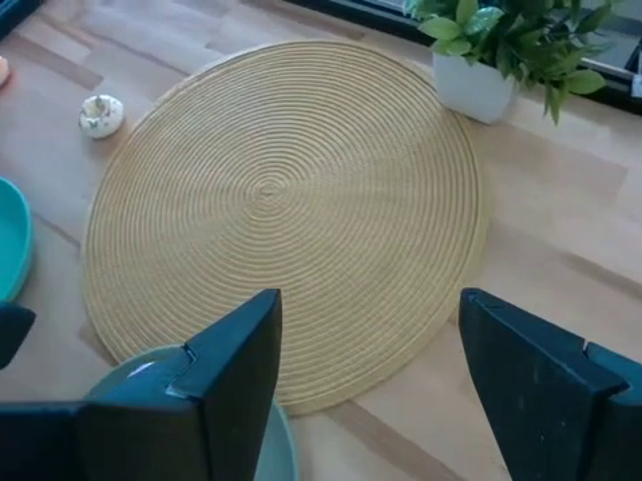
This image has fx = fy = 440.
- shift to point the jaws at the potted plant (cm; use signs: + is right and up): [+10.2, +7.6]
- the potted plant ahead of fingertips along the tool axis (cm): 21.7
